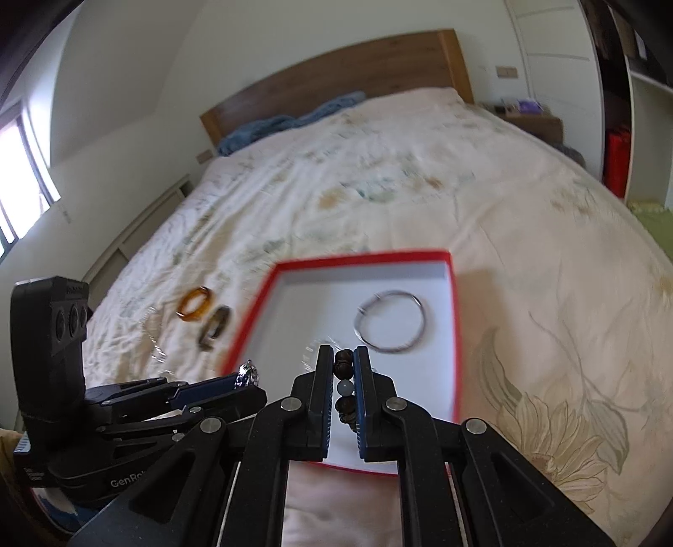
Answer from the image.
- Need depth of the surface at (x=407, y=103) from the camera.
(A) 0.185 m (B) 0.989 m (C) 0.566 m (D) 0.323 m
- B
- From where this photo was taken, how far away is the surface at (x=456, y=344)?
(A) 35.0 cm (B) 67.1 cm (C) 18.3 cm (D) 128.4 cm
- C
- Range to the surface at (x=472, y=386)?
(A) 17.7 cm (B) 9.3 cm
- A
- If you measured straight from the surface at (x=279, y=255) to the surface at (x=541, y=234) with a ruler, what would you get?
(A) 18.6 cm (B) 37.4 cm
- B
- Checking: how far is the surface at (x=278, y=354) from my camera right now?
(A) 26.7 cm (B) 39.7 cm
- A
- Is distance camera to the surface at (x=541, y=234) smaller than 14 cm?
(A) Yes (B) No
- B
